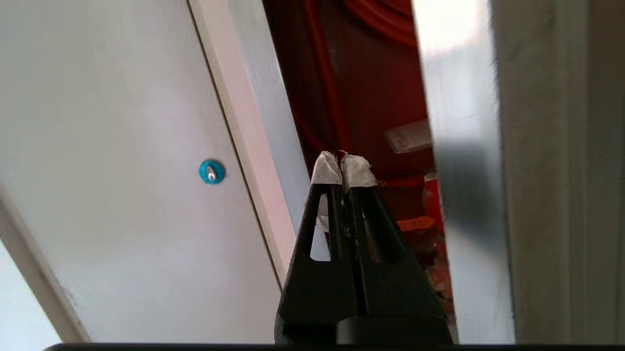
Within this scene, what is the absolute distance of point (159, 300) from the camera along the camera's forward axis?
691 mm

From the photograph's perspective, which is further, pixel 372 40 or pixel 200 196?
pixel 200 196

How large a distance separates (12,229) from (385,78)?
2.690ft

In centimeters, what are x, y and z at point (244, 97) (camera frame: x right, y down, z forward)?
(-11.2, -12.8, 50.6)

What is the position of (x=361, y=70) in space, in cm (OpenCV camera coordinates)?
(6.6, -15.0, 44.0)

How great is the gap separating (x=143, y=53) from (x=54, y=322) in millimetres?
657

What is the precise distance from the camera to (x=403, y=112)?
0.455m

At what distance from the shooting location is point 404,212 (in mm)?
487

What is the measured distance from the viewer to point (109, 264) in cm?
67.6

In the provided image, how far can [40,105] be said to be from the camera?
580 millimetres

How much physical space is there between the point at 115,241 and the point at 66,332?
0.300 meters

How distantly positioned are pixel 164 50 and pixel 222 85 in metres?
0.118

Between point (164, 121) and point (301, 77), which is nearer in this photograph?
point (301, 77)

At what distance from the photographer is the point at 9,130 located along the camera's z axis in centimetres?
60.1

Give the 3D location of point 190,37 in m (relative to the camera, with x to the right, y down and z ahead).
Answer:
(-0.205, -0.232, 0.516)

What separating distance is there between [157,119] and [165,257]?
11.44 inches

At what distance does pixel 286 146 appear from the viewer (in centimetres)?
34.3

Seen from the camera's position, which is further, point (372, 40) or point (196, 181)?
point (196, 181)

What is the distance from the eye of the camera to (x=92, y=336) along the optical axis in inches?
28.91

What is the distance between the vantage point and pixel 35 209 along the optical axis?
65.1 cm

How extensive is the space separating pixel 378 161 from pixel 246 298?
1.367 feet
